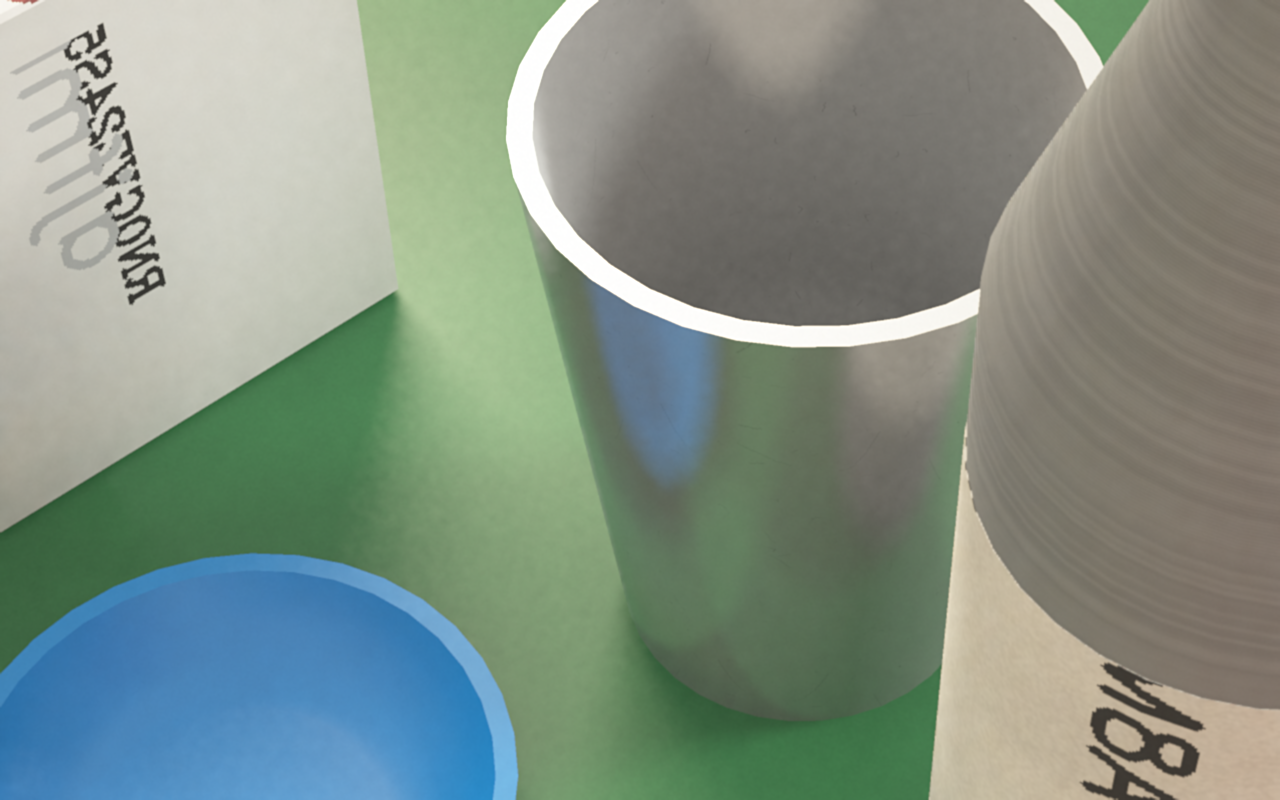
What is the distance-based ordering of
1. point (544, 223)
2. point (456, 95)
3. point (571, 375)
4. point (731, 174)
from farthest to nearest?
point (456, 95) → point (731, 174) → point (571, 375) → point (544, 223)

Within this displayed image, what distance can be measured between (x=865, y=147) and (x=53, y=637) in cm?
13.4

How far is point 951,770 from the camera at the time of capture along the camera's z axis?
30.9 centimetres

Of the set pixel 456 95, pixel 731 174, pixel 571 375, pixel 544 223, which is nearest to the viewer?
pixel 544 223

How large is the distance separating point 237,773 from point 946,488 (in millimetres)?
111

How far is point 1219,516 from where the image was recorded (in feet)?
0.789

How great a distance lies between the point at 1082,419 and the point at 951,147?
134 millimetres

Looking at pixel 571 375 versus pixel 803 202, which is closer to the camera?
pixel 571 375

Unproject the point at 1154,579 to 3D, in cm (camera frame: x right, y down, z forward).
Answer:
(4.7, 1.6, 25.0)

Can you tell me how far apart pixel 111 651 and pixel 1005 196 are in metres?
0.142

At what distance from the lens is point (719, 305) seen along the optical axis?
1.319 feet

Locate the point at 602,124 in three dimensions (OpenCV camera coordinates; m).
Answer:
(-0.005, -0.036, 0.365)

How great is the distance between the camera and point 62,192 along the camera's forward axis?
38.5cm

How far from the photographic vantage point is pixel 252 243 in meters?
0.419

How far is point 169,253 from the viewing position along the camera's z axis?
1.337 feet

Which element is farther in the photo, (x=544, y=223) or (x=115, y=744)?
(x=115, y=744)

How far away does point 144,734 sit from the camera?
39.2cm

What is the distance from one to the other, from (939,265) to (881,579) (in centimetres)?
5.1

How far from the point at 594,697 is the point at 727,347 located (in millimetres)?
96

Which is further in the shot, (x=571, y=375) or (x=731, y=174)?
(x=731, y=174)

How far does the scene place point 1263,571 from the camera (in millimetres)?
243

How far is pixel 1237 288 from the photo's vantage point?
0.755 ft

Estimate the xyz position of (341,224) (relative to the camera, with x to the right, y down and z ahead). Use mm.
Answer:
(-47, -27, 430)
